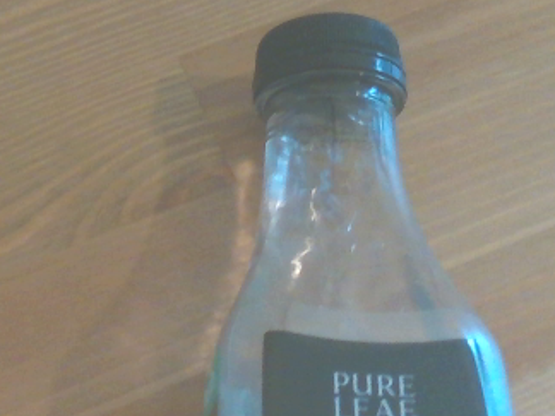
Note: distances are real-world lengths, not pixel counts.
1. Point 403,413 from point 444,411, distance? No need to be exact.
Roughly 8 millimeters.
2. How far away from the viewer does point 250,59 sit? No need to be exact.
Depth: 319 millimeters.
3. How far into the scene is point 403,413, counting from the camera? No need to be exact.
207 millimeters or so.
